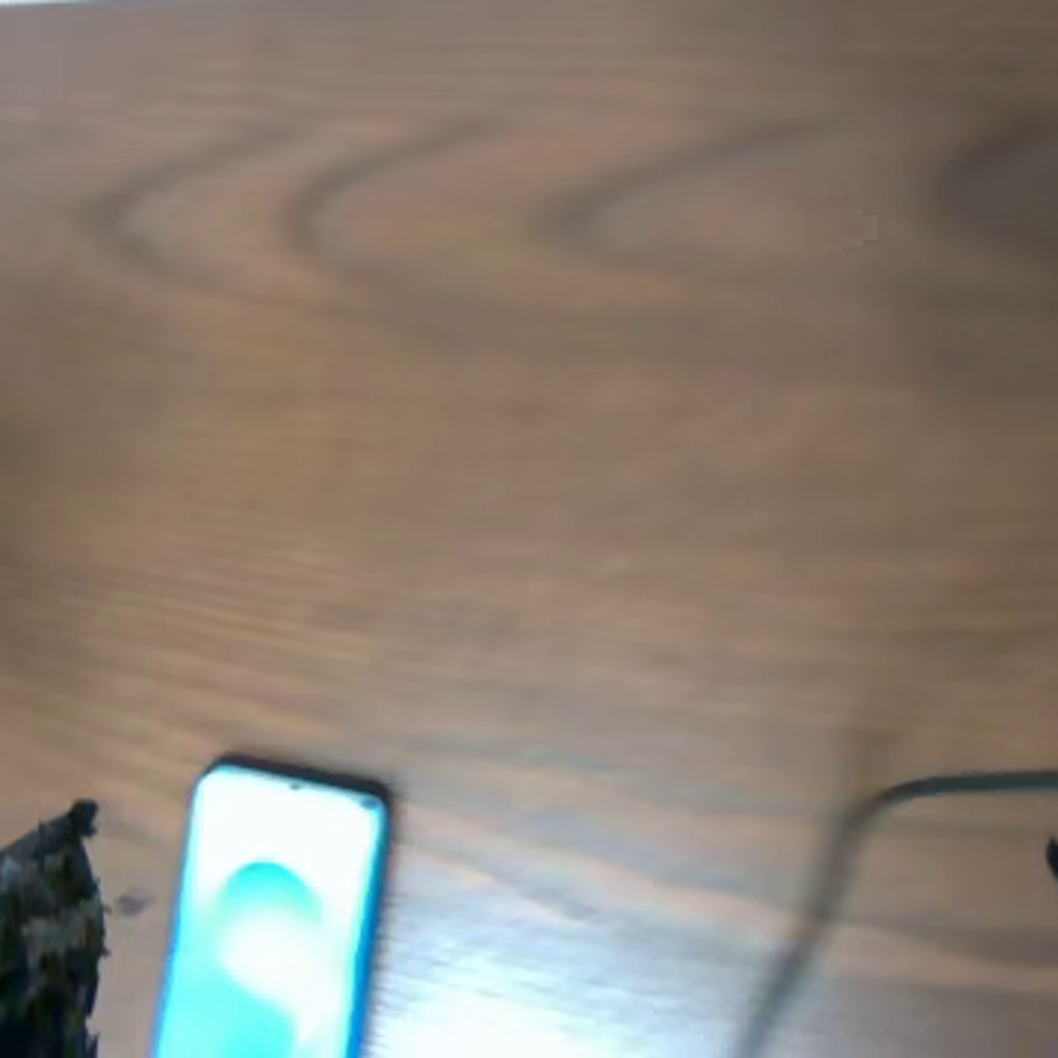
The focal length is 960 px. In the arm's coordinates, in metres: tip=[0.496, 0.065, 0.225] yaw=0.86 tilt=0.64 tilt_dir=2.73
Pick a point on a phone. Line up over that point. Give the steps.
Phone: at (294, 823)
Going straight down, the gripper lands at: (703, 752)
Gap right in the picture ≈ -0.145 m
Gap up in the picture ≈ -0.027 m
Picture right, in the arm's axes = (cos(yaw), sin(yaw)) = (cos(0.86), sin(0.86)) = (0.652, 0.758)
Picture up, in the arm's axes = (-sin(yaw), cos(yaw)) = (-0.758, 0.652)
Move = gap right × picture right + gap up × picture up = -0.145 × (0.652, 0.758) + (-0.027) × (-0.758, 0.652) = (-0.074, -0.128) m
Target = tip + move = (0.496, 0.065) + (-0.074, -0.128) = (0.422, -0.063) m
Distance to move = √((-0.074)² + (-0.128)²) = 0.148 m
Lined up before moving (within 0.02 m)? 0.148 ≥ 0.02, so no
